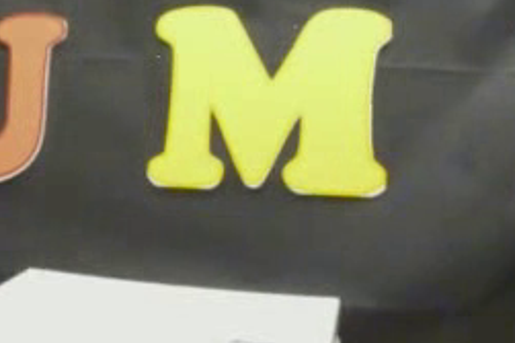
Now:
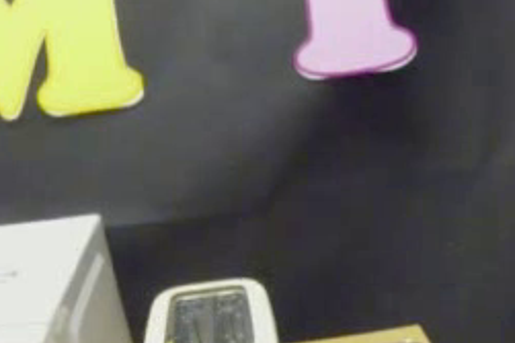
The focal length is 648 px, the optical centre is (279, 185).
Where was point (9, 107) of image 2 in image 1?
[252, 176]
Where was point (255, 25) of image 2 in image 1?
[499, 141]
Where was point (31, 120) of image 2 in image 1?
[272, 191]
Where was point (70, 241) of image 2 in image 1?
[321, 324]
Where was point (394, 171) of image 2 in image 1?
out of view
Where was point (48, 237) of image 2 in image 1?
[296, 314]
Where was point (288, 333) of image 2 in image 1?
out of view
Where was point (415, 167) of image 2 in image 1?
out of view
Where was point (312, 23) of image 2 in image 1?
out of view
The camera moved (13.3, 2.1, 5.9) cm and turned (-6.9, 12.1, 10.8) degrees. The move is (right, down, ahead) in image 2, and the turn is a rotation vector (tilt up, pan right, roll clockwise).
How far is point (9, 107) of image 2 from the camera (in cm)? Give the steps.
In image 1: (252, 176)
Lens distortion: too large to triangulate
Depth ≈ 85.7 cm
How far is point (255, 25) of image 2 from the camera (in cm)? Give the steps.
In image 1: (499, 141)
Lens distortion: too large to triangulate
Depth ≈ 85.5 cm
